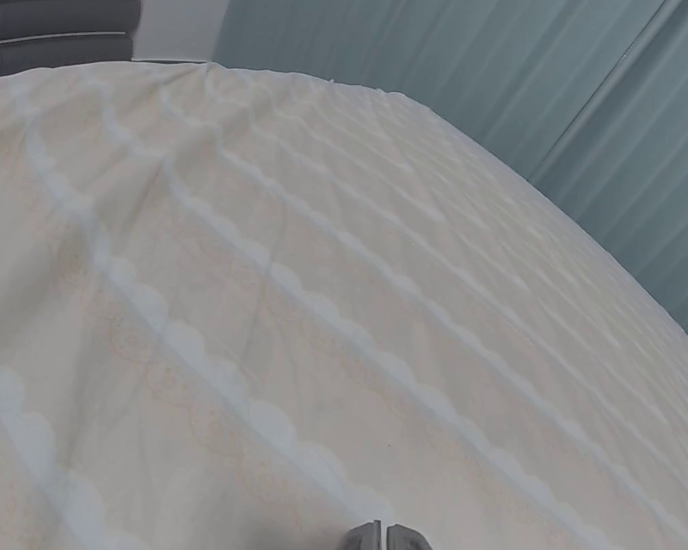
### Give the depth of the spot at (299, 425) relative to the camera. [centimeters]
14.7 centimeters from the camera.

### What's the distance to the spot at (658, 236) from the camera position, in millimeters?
I'd estimate 952 millimeters.

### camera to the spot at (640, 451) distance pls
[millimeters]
233 millimeters or so.

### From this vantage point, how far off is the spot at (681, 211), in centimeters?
I'd say 88.5 centimeters.

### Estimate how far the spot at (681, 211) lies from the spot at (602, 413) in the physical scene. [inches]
Best guess: 44.8 inches.

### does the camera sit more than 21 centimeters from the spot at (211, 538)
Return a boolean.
False

